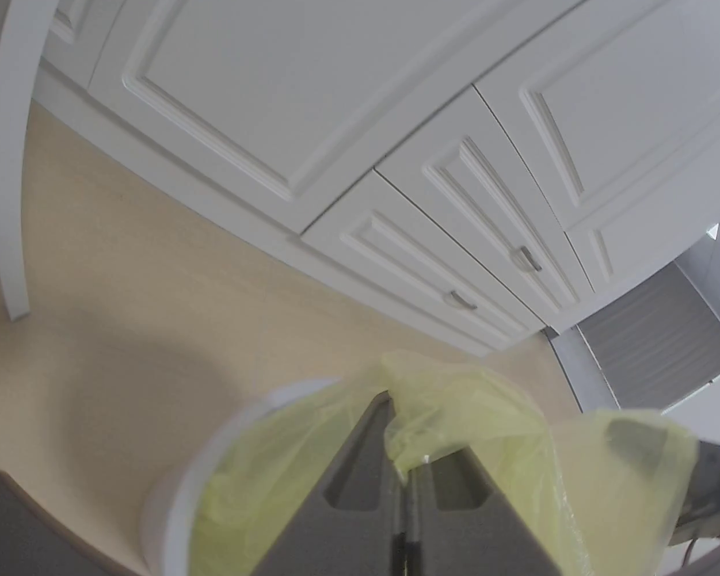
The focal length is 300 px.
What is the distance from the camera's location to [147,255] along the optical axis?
376mm

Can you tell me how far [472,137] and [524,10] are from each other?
0.616 ft

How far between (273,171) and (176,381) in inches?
12.10

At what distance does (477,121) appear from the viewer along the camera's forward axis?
1.154 feet

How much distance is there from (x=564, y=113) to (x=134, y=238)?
65.8cm

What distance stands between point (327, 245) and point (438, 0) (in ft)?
1.335

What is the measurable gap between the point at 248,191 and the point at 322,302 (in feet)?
0.845

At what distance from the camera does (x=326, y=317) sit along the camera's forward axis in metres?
0.584

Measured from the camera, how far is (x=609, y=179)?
42.5 centimetres

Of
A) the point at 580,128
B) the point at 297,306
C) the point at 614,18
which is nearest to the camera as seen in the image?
the point at 614,18

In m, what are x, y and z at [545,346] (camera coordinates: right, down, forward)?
(1.353, 0.477, 1.960)

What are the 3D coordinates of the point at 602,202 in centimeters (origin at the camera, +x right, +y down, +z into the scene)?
(49.6, -16.2, 47.1)

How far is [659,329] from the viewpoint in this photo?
425.2cm

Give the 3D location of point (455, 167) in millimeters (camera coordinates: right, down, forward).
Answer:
(142, -181, 410)

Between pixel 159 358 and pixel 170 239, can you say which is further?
pixel 170 239

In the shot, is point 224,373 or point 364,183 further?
point 364,183

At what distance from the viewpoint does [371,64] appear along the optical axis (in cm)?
29.7

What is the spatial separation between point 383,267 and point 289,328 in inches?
8.18

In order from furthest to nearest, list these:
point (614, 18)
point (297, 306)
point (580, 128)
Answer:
point (297, 306), point (580, 128), point (614, 18)

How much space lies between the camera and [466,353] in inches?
36.92

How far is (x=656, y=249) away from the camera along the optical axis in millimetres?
603

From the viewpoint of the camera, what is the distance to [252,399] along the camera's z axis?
0.404 metres

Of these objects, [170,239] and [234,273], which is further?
[234,273]
